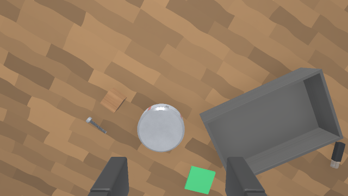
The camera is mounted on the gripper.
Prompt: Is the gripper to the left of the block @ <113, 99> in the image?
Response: no

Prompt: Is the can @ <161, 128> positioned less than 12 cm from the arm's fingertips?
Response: no

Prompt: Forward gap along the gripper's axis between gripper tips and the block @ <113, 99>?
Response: The block @ <113, 99> lies ahead of the gripper tips, along the gripper axis, by 22.7 cm.

